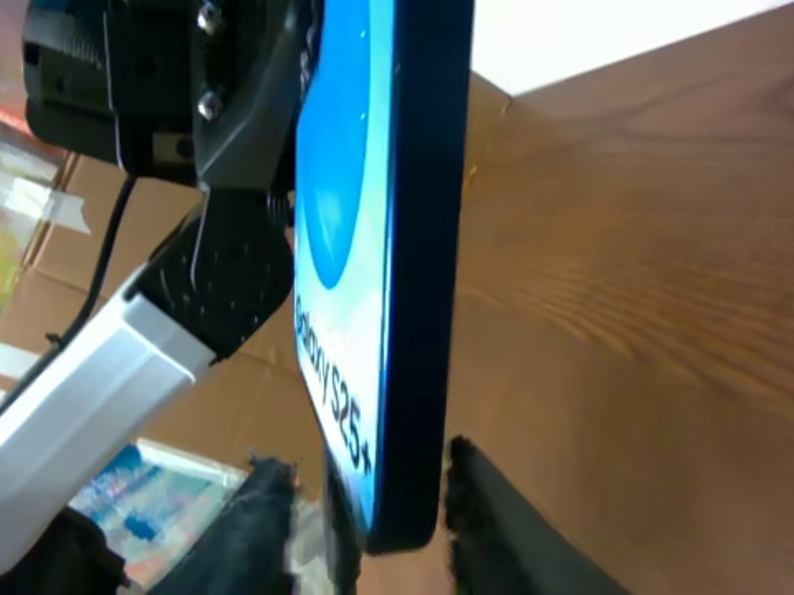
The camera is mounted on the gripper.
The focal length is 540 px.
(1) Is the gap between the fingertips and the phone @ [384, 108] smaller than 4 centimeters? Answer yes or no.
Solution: no
